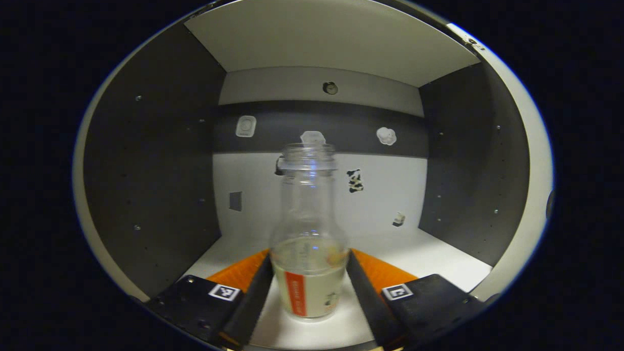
Which of the spot at pixel (x=178, y=171) and the spot at pixel (x=383, y=116) is at the front, depth-wise?
=> spot at pixel (x=178, y=171)
If I'm looking through this camera, how far away is the bottle seen at (x=309, y=259) (centimeters)? Just the number.
=> 10.2
Find the depth of the spot at pixel (x=372, y=245). (in centimeters) Just the number.
=> 27.7
What is the true 3D distance from the spot at pixel (x=184, y=101) to the bottle seen at (x=309, y=259) (centimeters)? Just the number.
=> 27.6
does the spot at pixel (x=184, y=101) sit closer to the lens than the spot at pixel (x=261, y=167) does
=> Yes
At what distance from the camera does the spot at pixel (x=328, y=108) appear (centimeters)? Just the number.
=> 28.0
Please tell me the depth of the spot at pixel (x=374, y=98) as seen from the camera. (in centimeters) Just the number.
=> 28.6
